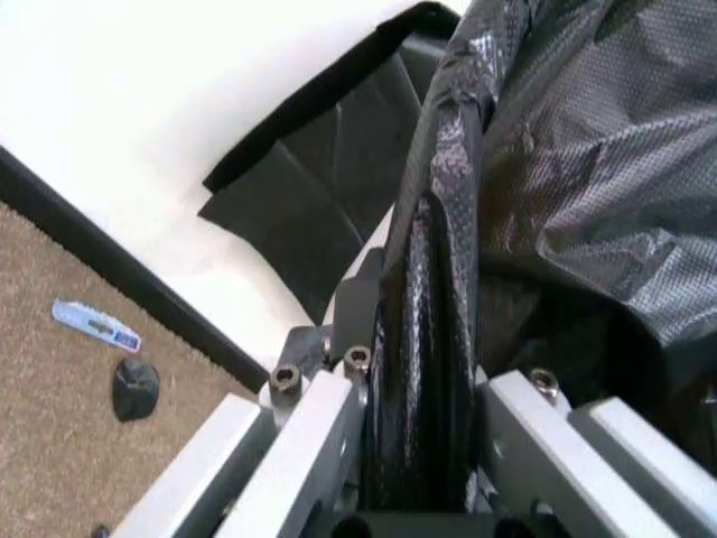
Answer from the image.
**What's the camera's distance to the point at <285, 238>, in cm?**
42.4

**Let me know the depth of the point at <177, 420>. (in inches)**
20.1

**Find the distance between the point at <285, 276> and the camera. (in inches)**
18.3

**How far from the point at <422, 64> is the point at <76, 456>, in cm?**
46.6

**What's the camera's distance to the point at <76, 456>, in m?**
0.394

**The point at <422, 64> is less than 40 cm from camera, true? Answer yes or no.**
yes

